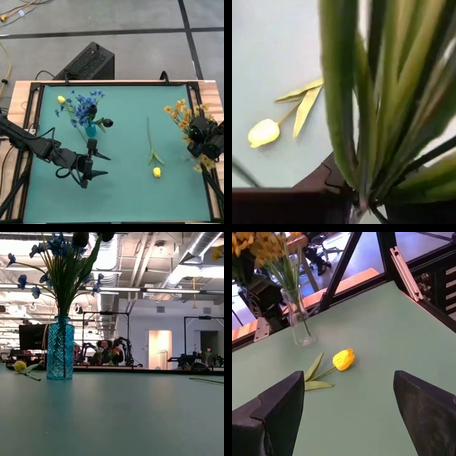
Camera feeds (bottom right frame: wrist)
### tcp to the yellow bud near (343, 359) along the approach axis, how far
0.266 m

